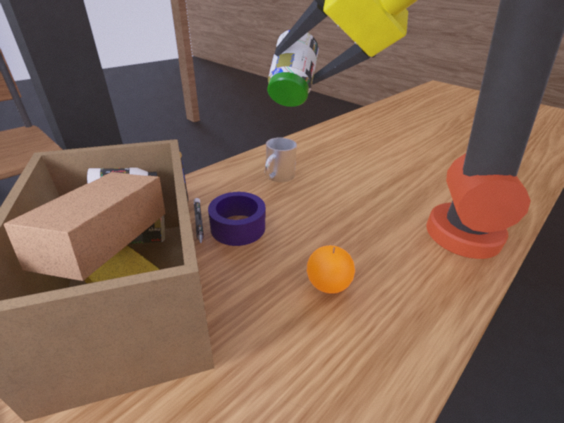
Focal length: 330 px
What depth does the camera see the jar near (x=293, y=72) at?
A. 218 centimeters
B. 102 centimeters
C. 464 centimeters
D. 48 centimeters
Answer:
D
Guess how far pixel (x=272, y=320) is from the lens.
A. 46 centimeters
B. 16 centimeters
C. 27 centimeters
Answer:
A
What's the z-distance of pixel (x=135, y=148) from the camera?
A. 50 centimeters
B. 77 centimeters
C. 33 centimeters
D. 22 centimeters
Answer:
A
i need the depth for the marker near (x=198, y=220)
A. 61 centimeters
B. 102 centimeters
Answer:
A
